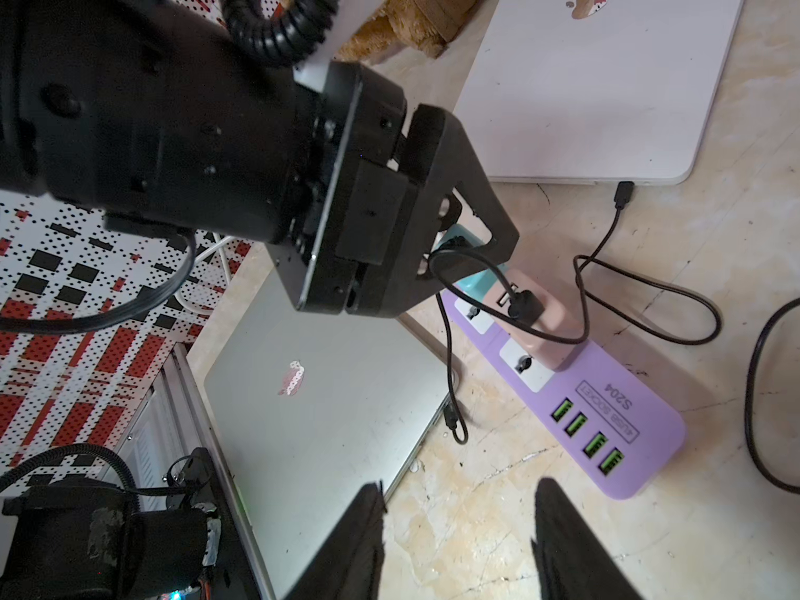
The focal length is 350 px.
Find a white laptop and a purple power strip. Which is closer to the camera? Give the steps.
White laptop: at (585, 101), depth ≈ 26.0 cm
Purple power strip: at (641, 426), depth ≈ 16.4 cm
Comparison: 16.4 < 26.0
Answer: purple power strip
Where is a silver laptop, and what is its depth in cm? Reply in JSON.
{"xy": [326, 390], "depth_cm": 31.5}
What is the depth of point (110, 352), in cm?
50.8
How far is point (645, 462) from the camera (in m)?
0.16
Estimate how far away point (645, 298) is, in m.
0.21
